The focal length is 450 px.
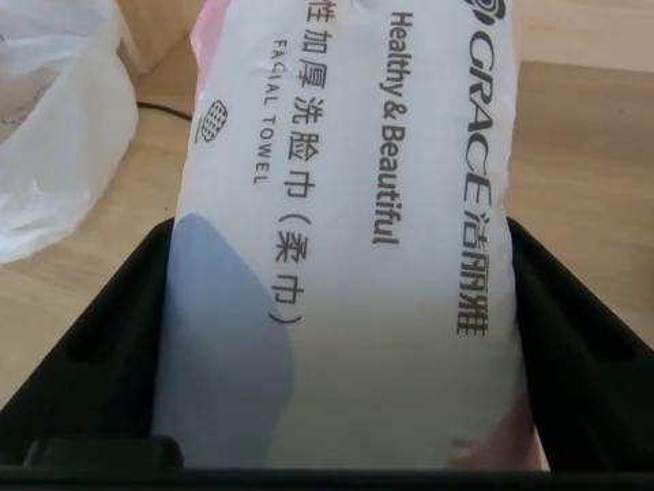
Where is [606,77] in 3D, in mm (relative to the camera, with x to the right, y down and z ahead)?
(307, -185, 507)

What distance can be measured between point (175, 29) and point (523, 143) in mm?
462

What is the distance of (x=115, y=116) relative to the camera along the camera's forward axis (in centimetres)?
43.1

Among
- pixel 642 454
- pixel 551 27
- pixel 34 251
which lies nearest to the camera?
pixel 642 454

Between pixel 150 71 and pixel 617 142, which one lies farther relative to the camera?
pixel 150 71

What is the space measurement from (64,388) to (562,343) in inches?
3.39

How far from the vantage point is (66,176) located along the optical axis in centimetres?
37.6

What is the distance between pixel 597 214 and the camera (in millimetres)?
397

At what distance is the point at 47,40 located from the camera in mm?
504

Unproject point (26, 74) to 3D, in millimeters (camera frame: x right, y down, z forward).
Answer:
(-364, -208, 522)

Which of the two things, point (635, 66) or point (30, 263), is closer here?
point (30, 263)

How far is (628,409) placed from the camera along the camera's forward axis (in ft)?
0.232

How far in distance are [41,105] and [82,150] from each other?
47mm

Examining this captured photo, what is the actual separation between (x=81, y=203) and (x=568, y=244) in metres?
0.420

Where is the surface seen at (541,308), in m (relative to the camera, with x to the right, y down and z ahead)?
(0.042, 0.013, 0.091)

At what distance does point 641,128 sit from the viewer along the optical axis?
1.509 feet

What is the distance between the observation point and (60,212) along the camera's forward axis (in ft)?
1.251

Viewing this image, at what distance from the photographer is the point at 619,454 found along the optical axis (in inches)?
2.69

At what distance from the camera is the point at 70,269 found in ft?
1.265

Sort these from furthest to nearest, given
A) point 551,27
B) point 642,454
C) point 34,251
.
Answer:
point 551,27
point 34,251
point 642,454

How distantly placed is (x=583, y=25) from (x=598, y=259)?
0.862 feet

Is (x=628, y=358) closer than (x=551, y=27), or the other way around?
(x=628, y=358)

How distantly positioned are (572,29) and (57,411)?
0.565 metres
